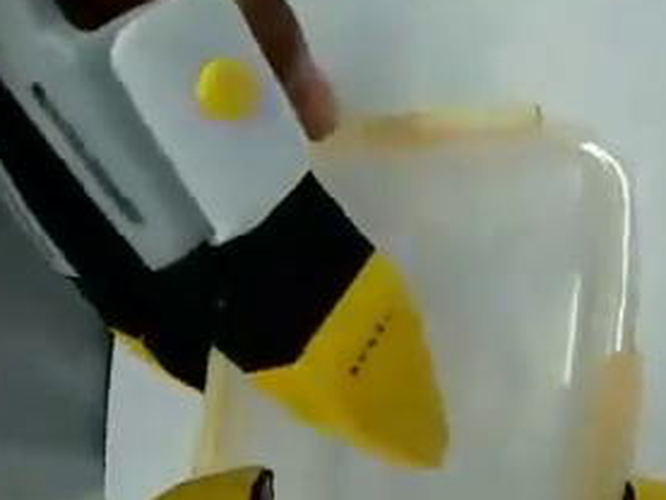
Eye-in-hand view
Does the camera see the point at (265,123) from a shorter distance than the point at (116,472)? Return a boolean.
True
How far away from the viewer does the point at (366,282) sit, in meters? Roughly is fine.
0.08 m.
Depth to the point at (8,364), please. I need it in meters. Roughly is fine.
0.28 m.
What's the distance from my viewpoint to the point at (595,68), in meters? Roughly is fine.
0.18 m.
